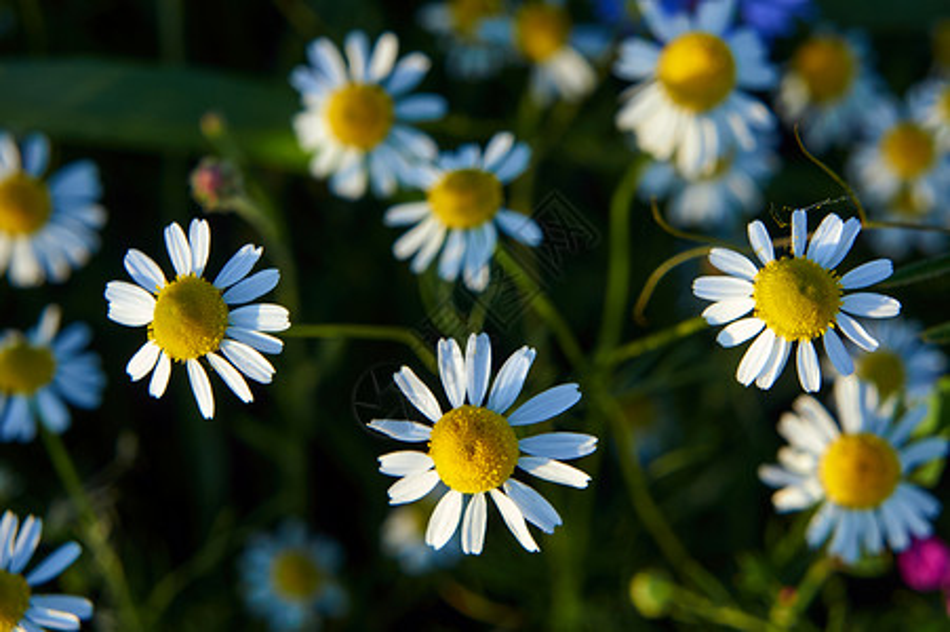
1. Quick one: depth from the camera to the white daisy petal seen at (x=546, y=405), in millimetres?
141
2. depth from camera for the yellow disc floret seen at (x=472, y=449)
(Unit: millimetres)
138
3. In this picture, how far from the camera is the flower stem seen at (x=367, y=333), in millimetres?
153
